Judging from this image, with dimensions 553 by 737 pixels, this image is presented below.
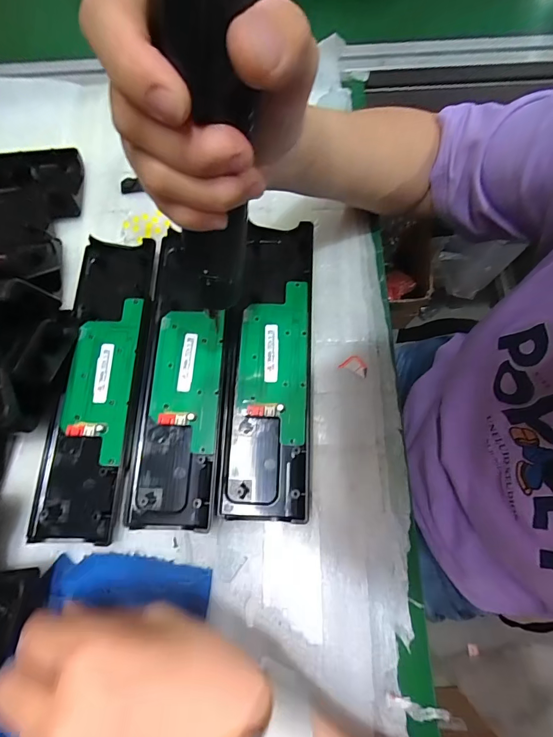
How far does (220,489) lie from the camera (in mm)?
291

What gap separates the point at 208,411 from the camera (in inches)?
11.88

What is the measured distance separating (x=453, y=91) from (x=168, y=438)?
487 mm

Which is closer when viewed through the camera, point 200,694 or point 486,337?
point 200,694

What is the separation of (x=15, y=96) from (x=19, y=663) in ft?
1.658

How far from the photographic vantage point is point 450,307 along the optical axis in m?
1.153

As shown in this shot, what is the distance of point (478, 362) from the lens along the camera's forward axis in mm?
317

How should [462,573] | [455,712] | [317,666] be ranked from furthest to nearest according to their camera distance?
[455,712]
[462,573]
[317,666]

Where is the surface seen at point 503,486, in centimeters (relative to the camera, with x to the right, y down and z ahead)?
(17.1, 8.9, 28.9)

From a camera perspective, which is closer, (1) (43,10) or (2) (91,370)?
(2) (91,370)

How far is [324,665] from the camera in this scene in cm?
25.1

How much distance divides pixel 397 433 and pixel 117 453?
0.719 ft

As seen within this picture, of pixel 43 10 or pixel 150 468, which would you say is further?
pixel 43 10

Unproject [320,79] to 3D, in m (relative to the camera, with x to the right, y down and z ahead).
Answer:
(0.046, -0.301, 0.400)

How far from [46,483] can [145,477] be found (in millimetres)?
74

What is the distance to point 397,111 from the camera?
309 mm

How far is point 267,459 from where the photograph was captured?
29.7 centimetres

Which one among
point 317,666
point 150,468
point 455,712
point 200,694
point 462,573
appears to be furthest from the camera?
point 455,712

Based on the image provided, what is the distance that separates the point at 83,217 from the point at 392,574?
408 millimetres

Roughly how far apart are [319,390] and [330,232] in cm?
15.1

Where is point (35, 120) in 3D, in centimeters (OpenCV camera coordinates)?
(-24.5, -25.2, 39.0)

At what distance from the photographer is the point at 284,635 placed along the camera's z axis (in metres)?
0.260

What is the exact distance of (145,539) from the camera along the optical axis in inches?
11.21
